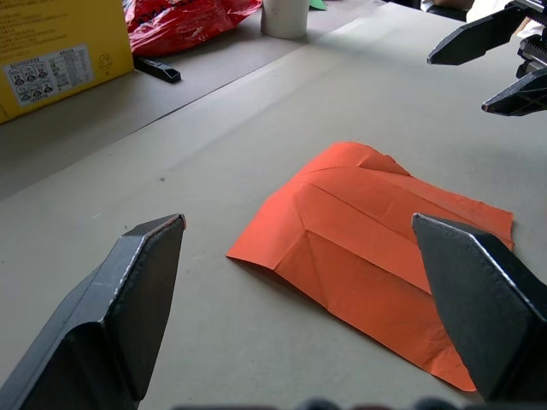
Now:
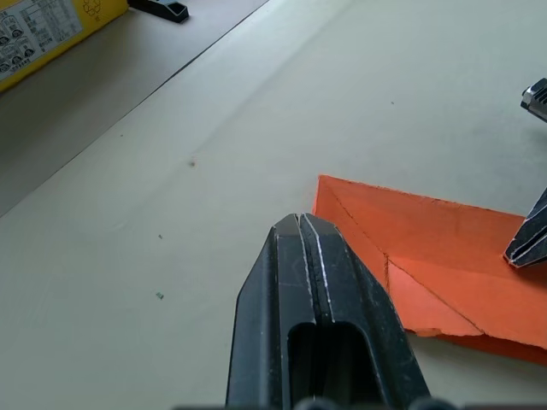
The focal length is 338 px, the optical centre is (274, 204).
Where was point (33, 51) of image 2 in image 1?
[52, 89]
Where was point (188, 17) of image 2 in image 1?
[180, 80]
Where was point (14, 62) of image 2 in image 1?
[34, 95]
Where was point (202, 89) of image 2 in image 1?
[182, 129]
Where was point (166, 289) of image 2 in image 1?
hidden
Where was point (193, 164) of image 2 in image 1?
[163, 179]
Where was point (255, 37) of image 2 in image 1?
[230, 97]
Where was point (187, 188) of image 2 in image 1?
[155, 195]
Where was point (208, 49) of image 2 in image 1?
[192, 102]
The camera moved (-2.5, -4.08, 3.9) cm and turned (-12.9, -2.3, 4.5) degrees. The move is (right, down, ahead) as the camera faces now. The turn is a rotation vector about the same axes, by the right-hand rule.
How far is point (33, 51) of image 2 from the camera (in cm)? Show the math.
Match in image 1: (52, 89)
Lens distortion: small
With the camera's turn undone = (52, 89) rotated by (12.9, 2.3, -4.5) degrees = (37, 20)
Shift in y = 20 - 51 = -31 px
Pixels from centre = 20 - 204 = -184 px
Depth = (focal length * move down - pixels from centre * move ahead) / shift = (338 * (-4.08) - (-184) * 3.9) / (-31) = (-1379.04 - (-717.6)) / (-31) = -661.44 / (-31) = 21.3 cm
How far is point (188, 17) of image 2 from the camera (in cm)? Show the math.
Match in image 1: (180, 80)
Lens distortion: small
With the camera's turn undone = (180, 80) rotated by (12.9, 2.3, -4.5) degrees = (171, -5)
Shift in y = -5 - 17 = -22 px
Pixels from centre = -5 - 204 = -209 px
Depth = (focal length * move down - pixels from centre * move ahead) / shift = (338 * (-4.08) - (-209) * 3.9) / (-22) = (-1379.04 - (-815.1)) / (-22) = -563.94 / (-22) = 25.6 cm
